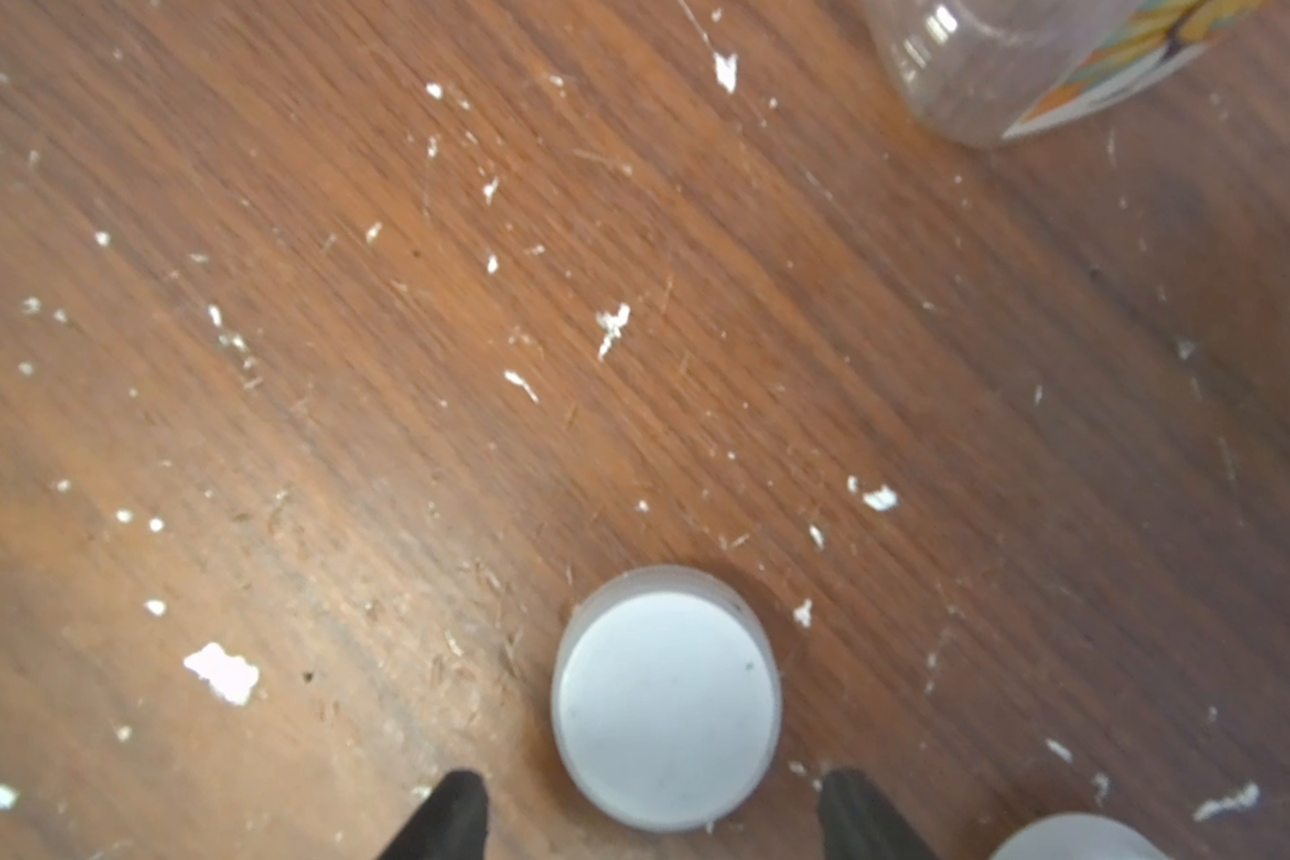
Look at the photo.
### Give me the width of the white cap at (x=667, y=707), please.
Approximately 0.040 meters.

